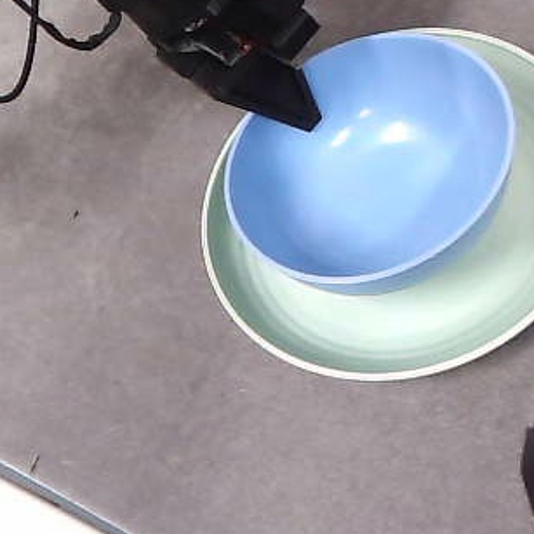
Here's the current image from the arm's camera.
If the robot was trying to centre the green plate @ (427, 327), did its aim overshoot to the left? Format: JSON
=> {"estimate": "yes"}
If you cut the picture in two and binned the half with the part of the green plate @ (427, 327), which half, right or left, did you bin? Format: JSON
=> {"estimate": "right"}
